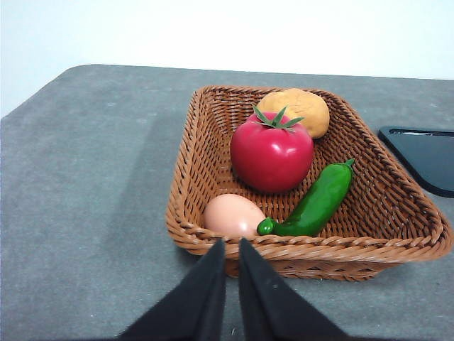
Query: Along the approach direction, how far must the gripper still advance to reach the orange-yellow fruit?
Result: about 27.5cm
Query: Based on this wrist cam shot, is the green pepper left of where the TCP is now? (yes/no)
Result: no
Query: Check whether the end effector's approach axis comes within 3cm of the basket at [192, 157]. (yes/no)
Result: no
Query: What forward distance along the gripper's axis separates the fingertips from the pale egg?
Result: about 10.9cm
Query: Horizontal alignment with the orange-yellow fruit requires moving which way, left or right?
Result: right
Query: Would the gripper have to move left or right to meet the tomato?
Result: right
Query: Does the TCP fall short of the green pepper after 32cm along its heading? (yes/no)
Result: no
